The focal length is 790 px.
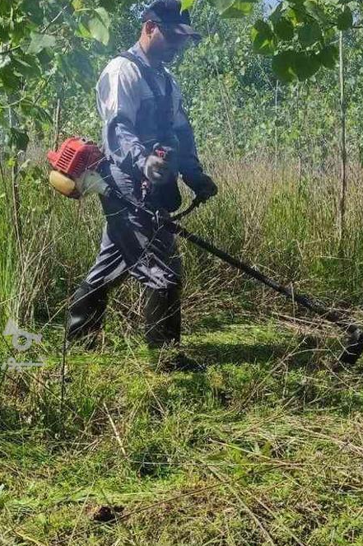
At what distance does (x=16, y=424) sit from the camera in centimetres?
316

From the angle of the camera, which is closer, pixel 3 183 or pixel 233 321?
pixel 3 183

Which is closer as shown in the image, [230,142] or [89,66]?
[89,66]

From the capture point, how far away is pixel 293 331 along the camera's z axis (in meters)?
4.80

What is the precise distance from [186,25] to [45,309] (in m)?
1.97

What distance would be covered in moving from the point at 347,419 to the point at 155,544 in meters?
1.28

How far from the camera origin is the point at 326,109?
8.55 metres

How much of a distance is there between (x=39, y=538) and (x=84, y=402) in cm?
90

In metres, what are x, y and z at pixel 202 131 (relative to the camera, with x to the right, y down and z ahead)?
(0.43, -2.96, 16.45)

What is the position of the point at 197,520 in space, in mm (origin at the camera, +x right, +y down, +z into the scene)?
(50, 755, 2465)

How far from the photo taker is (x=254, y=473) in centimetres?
277

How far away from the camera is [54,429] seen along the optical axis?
3.16m

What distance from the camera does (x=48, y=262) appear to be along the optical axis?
491cm

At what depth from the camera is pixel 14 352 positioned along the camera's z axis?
3369 mm

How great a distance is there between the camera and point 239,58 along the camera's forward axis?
8.27m

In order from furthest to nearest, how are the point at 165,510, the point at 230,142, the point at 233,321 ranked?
the point at 230,142 → the point at 233,321 → the point at 165,510

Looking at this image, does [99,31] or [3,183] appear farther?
[3,183]

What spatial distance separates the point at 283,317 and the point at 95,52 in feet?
6.85

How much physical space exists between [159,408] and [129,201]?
1.13 meters

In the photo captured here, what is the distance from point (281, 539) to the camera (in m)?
2.43

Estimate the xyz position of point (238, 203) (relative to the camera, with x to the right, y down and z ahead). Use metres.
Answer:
(0.42, -0.52, 5.88)

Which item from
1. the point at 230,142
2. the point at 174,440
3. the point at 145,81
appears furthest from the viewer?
the point at 230,142

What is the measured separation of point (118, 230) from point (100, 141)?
345cm
